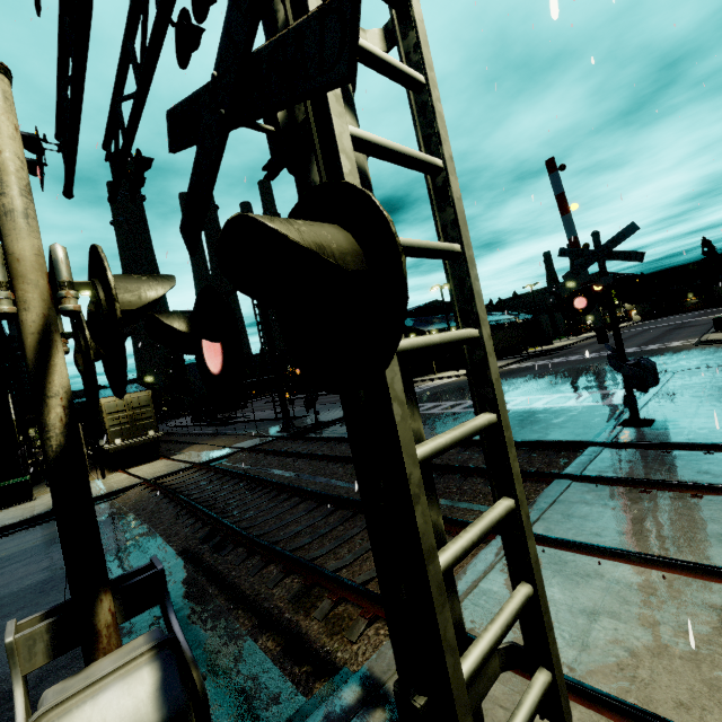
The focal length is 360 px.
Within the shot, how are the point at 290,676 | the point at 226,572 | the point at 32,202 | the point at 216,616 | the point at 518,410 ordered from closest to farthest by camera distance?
the point at 32,202 < the point at 290,676 < the point at 216,616 < the point at 226,572 < the point at 518,410

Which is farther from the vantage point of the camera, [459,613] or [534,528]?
[534,528]

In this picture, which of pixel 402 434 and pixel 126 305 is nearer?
pixel 402 434

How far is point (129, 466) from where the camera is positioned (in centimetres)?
2123

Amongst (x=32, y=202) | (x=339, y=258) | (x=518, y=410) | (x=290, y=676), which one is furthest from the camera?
(x=518, y=410)

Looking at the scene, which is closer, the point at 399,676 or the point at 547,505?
the point at 399,676

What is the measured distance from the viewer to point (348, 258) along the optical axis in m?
1.04

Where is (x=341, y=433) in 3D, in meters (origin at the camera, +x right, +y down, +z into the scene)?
(-1.02, 3.76, 18.64)

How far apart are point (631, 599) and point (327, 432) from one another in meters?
16.8

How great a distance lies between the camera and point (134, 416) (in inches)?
838

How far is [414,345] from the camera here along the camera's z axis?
1.61 metres

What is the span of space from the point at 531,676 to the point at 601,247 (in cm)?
1011

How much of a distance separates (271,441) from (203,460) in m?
3.54

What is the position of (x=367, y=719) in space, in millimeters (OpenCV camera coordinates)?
(53, 3075, 3100)

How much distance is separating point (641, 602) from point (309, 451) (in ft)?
42.0

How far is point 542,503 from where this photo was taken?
620cm

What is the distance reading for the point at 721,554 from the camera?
4.16 meters

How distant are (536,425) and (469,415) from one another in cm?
420

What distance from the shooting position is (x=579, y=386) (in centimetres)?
1797

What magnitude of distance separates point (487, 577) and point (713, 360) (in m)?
20.2

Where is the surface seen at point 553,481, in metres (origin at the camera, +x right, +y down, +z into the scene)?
(3.72, 2.33, 6.99)

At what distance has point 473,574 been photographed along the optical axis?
15.4 ft

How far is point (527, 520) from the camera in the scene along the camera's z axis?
6.42ft
